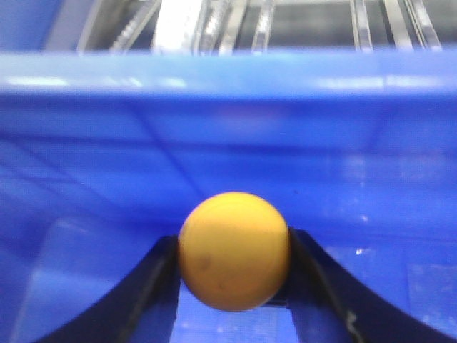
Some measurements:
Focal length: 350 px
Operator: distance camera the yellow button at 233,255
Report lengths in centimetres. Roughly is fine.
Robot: It's 10 centimetres away.
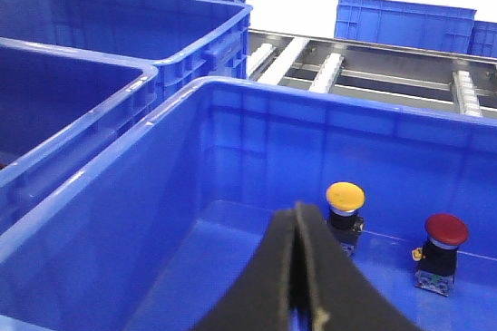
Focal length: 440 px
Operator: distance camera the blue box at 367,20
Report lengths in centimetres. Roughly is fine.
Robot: It's 113 centimetres away.
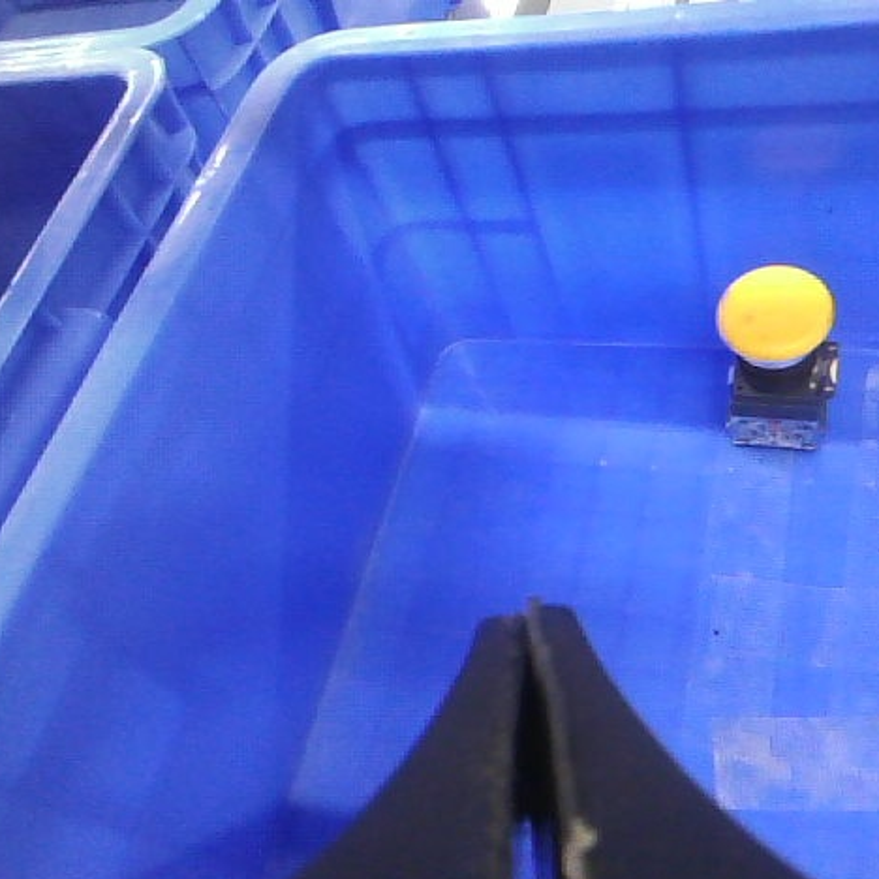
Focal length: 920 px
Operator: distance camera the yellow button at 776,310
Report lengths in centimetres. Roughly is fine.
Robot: It's 30 centimetres away.
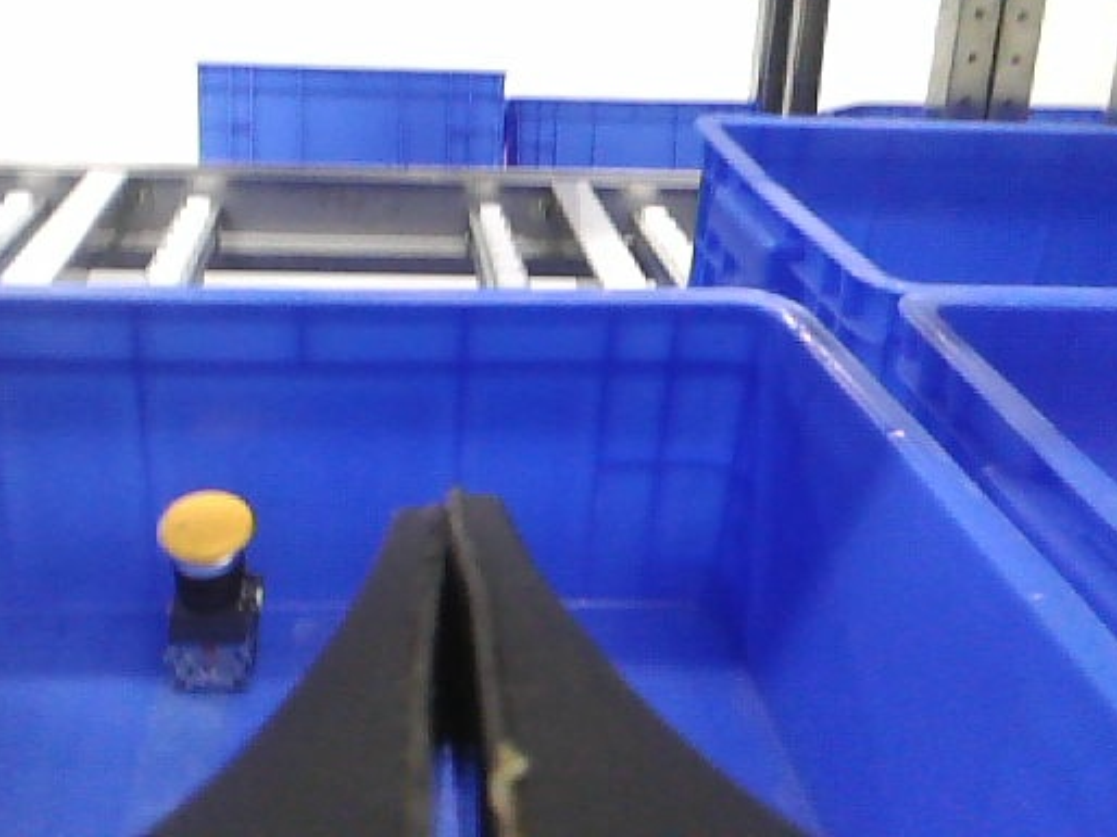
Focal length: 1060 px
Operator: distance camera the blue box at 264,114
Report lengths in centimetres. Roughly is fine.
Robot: It's 116 centimetres away.
